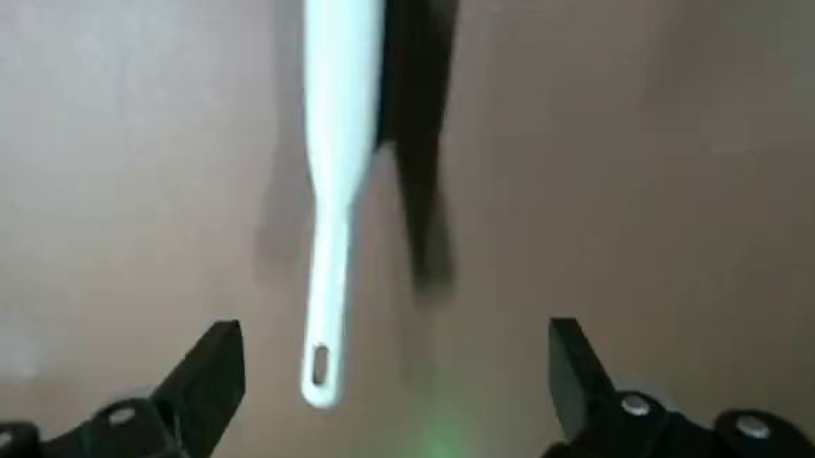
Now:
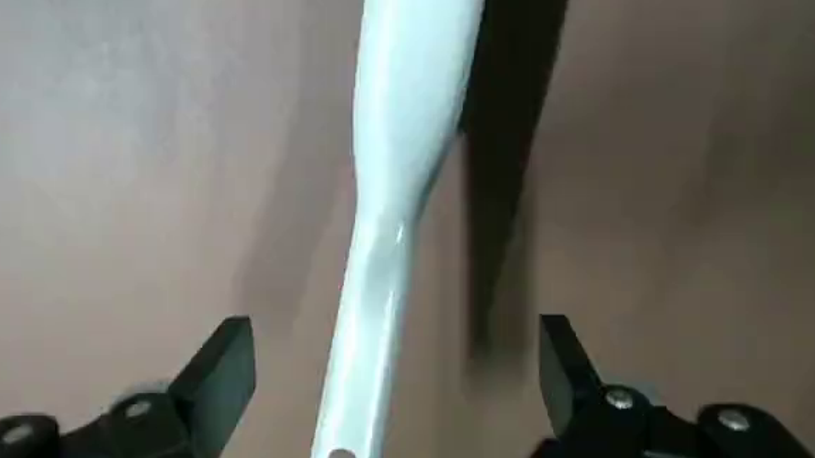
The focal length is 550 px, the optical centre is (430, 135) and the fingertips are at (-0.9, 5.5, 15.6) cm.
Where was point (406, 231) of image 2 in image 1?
[348, 228]
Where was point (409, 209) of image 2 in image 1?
[349, 214]
